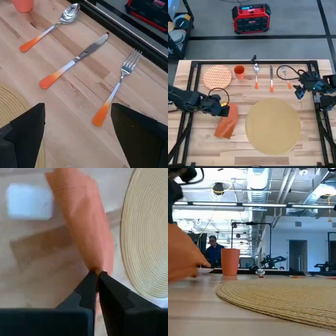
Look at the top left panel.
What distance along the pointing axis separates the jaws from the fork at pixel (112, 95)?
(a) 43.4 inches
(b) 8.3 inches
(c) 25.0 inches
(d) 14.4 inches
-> (b)
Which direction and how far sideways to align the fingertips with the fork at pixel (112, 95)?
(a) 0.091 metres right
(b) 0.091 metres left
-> (a)
